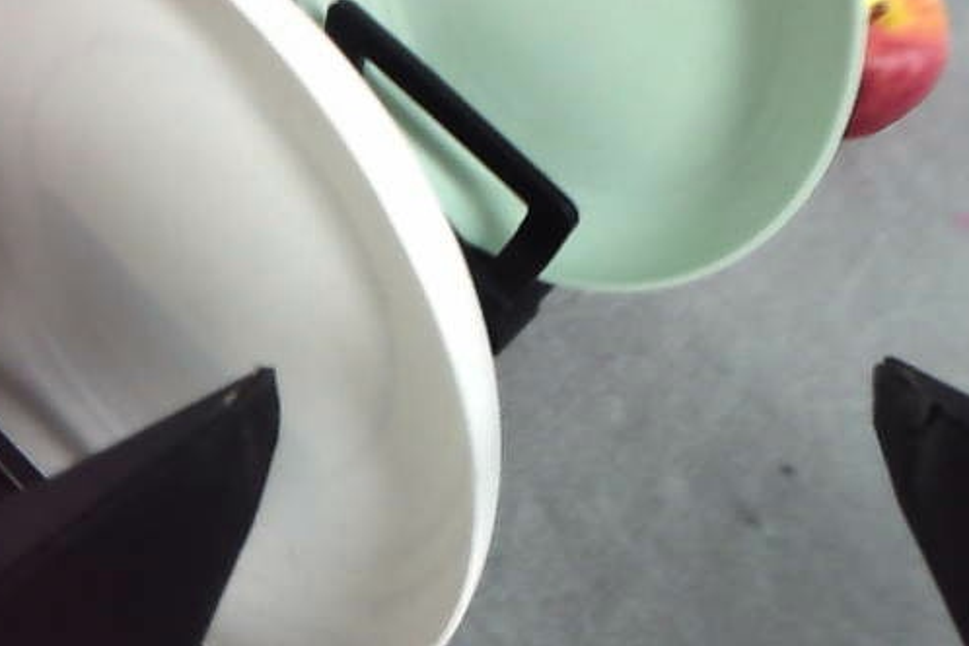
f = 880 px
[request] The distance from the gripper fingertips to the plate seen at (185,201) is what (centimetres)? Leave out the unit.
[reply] 12.6
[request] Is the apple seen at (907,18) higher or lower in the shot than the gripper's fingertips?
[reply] higher
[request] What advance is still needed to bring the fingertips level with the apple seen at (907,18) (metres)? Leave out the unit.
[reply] 0.269
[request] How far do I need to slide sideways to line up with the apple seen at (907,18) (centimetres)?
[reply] 13.6 right
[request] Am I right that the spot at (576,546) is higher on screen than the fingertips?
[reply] no
